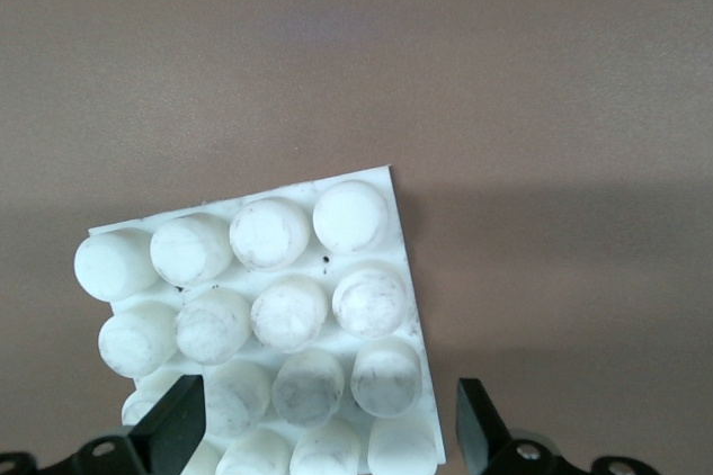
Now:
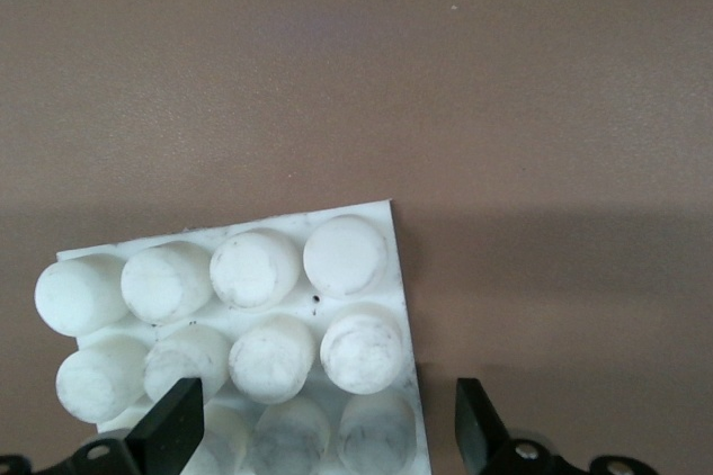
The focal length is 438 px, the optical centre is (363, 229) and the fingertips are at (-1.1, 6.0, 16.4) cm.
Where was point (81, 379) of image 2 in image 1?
[121, 339]
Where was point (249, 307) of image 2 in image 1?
[266, 267]
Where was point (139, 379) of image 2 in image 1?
[172, 337]
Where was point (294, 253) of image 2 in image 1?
[304, 218]
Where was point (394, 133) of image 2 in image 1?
[390, 103]
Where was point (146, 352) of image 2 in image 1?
[176, 314]
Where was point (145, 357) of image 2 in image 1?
[176, 317]
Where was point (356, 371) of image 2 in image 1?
[365, 319]
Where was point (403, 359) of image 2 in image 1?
[407, 308]
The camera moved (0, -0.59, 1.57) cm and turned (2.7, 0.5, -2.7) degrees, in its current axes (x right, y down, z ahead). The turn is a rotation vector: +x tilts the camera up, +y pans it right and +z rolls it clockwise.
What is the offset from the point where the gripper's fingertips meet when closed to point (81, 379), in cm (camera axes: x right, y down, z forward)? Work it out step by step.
Match in image 1: (121, 339)
Lens distortion: small
With the camera's turn undone = (121, 339) rotated by (-2.7, -0.5, 2.7) degrees = (107, 350)
Disparity in y = 350 - 379 = -29 px
Pixels from centre = 350 - 229 = 121 px
Depth = (focal length * move down - pixels from centre * move ahead) / disparity = (438 * (-0.59) - 121 * 1.57) / (-29) = (-258.42 - 189.97) / (-29) = -448.39 / (-29) = 15.5 cm
Right of the camera ~ -10.1 cm
Down from the camera ~ 5.4 cm
Offset = (right, down, depth) - fingertips = (-10.1, 5.4, 15.5) - (-1.1, 6.0, 16.4) = (-9.0, -0.6, -0.9) cm
Is that point where the fingertips would close? no
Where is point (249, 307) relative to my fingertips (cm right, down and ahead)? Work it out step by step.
Match in image 1: (266, 267)
Lens distortion: small
With the camera's turn undone = (266, 267) rotated by (-2.7, -0.5, 2.7) degrees = (259, 283)
Disparity in y = 283 - 307 = -24 px
Pixels from centre = 283 - 229 = 54 px
Depth = (focal length * move down - pixels from centre * move ahead) / disparity = (438 * (-0.59) - 54 * 1.57) / (-24) = (-258.42 - 84.78) / (-24) = -343.2 / (-24) = 14.3 cm
Right of the camera = (x - centre x) * depth / focal length = (249 - 363) * 14.3 / 438 = -3.7 cm
Down from the camera = (y - centre y) * depth / focal length = (307 - 229) * 14.3 / 438 = 2.5 cm
Offset = (right, down, depth) - fingertips = (-3.7, 2.5, 14.3) - (-1.1, 6.0, 16.4) = (-2.6, -3.5, -2.1) cm
Is that point where the fingertips would close? no
